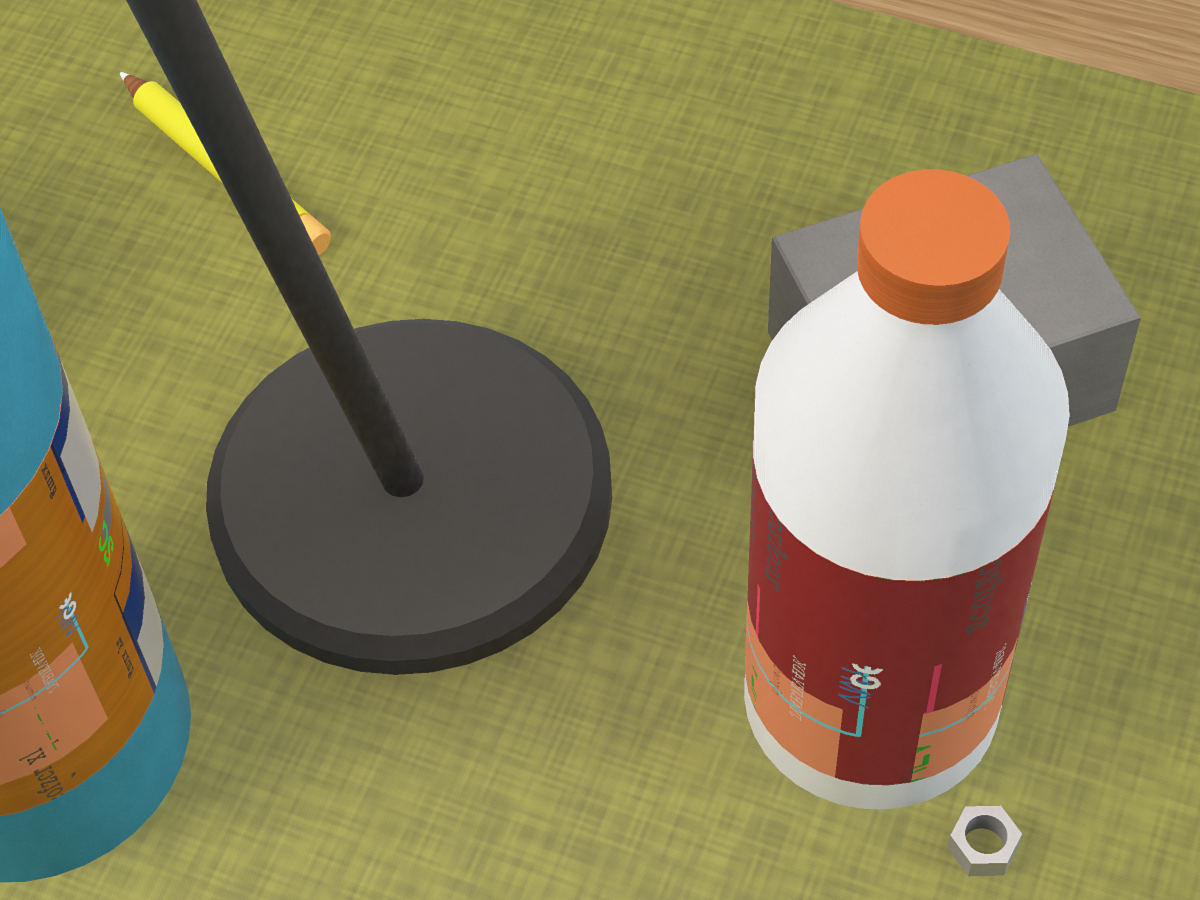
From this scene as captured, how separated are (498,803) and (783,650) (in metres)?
0.099

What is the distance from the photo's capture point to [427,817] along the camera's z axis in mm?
615

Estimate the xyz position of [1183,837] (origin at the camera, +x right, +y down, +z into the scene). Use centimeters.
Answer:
(15.3, 10.2, 60.5)

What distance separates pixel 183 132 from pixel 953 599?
0.335m

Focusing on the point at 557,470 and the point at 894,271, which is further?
the point at 557,470

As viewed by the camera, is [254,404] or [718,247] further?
[718,247]

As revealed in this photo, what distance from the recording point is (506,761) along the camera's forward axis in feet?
2.046

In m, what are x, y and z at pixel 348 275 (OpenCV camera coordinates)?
(-0.078, -0.054, 0.718)

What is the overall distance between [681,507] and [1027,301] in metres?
0.114

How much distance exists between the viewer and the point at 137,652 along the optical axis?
1.888 feet

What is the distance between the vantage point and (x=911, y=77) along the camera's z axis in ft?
2.479

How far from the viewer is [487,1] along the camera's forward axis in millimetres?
781

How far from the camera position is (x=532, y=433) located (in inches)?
26.02

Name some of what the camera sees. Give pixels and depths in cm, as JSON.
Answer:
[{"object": "nut", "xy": [990, 822], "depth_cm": 60.4}]

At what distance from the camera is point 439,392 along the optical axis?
670 millimetres

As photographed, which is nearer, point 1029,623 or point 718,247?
point 1029,623

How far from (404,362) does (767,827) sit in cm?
17.5

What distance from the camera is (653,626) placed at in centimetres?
64.5
